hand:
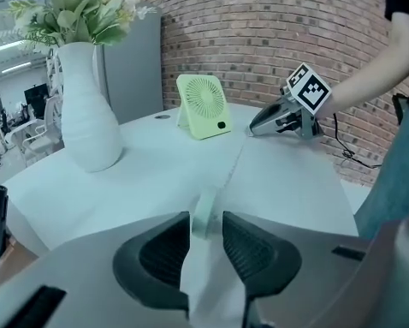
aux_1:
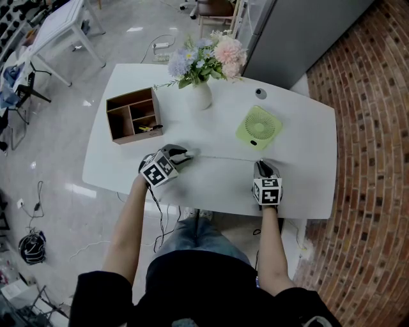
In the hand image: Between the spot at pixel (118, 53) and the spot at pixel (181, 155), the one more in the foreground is the spot at pixel (181, 155).
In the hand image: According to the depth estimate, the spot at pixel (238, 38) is 57.9 cm from the camera.
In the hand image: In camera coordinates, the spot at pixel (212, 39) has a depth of 64.4 cm.
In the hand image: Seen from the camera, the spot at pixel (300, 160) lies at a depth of 23.8 cm.
